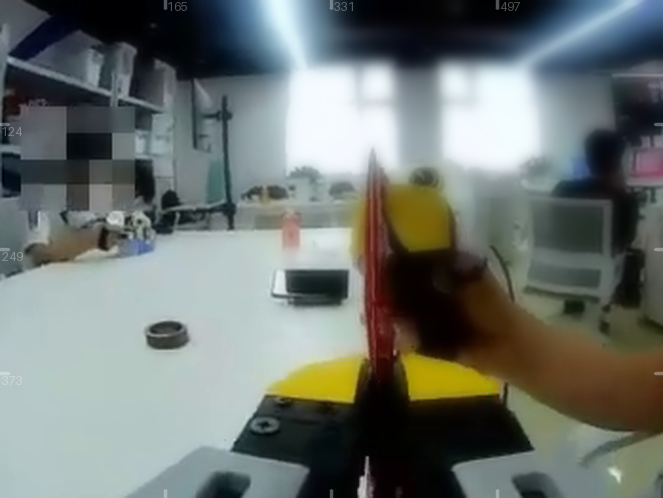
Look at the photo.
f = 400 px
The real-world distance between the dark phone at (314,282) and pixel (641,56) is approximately 590cm.
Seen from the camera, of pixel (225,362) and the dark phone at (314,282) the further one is the dark phone at (314,282).
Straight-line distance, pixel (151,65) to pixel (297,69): 204cm.
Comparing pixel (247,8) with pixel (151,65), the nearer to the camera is pixel (247,8).
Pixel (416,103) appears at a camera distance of 506cm.
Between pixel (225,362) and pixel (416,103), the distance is 511cm.
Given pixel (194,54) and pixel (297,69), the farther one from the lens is pixel (297,69).
